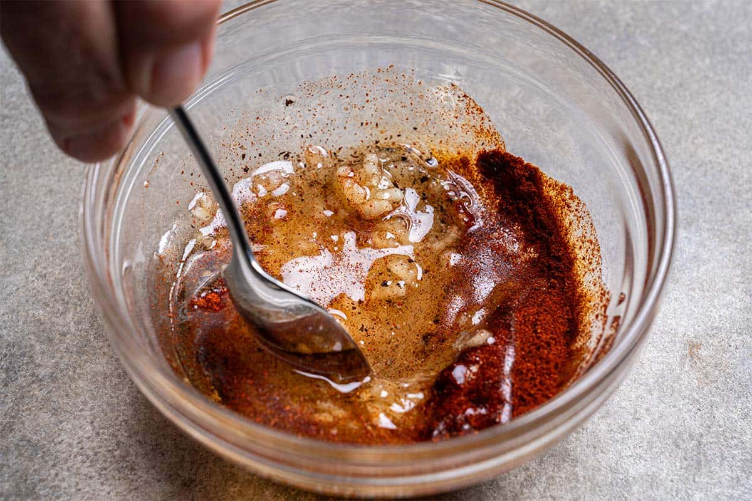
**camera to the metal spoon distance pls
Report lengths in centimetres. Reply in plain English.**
It's 31.0 cm away.

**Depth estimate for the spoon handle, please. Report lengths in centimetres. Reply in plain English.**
About 28.4 cm from the camera.

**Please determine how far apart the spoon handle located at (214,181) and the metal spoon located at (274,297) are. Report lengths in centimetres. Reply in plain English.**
Around 4.2 cm, point to point.

